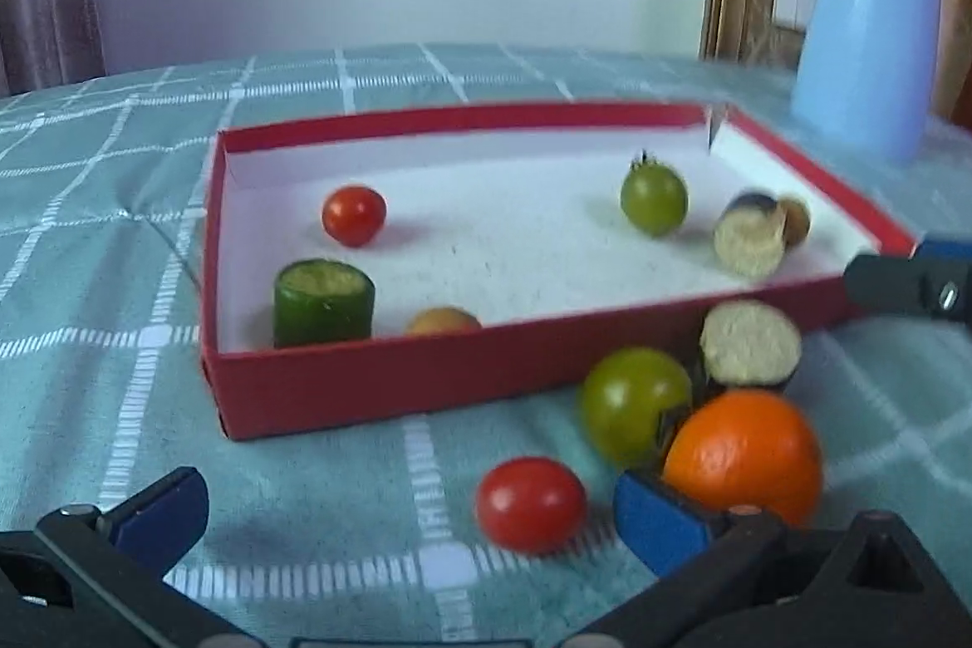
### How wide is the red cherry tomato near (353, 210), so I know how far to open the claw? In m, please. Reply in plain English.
Around 0.025 meters, I'd say.

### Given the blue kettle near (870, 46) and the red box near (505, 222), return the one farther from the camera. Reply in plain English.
The blue kettle sits farther back.

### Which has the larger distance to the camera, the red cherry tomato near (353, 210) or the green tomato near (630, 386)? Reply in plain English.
The red cherry tomato lies farther out.

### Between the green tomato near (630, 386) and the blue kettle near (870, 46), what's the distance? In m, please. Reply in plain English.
I'd say 0.509 meters.

